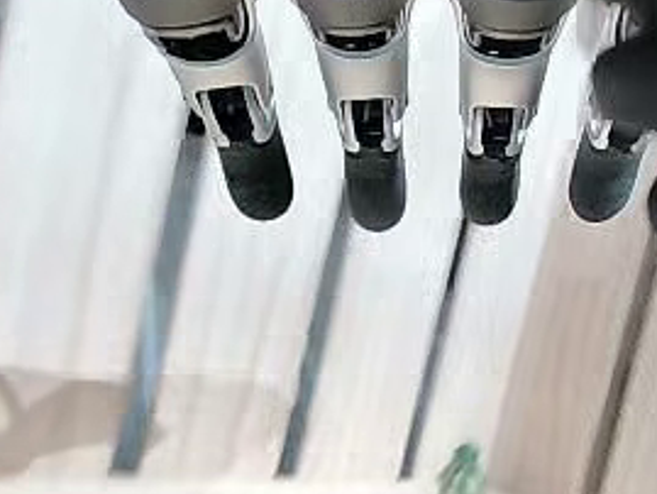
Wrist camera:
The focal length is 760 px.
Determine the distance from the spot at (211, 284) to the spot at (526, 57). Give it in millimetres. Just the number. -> 204
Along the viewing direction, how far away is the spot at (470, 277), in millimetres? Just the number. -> 389
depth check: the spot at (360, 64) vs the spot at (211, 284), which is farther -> spot at (211, 284)
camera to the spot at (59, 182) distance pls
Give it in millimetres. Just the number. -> 291
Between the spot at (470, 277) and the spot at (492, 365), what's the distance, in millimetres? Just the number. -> 54
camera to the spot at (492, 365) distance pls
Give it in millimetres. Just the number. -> 405
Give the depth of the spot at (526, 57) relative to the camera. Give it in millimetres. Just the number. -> 140
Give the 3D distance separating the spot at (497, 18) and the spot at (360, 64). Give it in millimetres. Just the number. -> 30
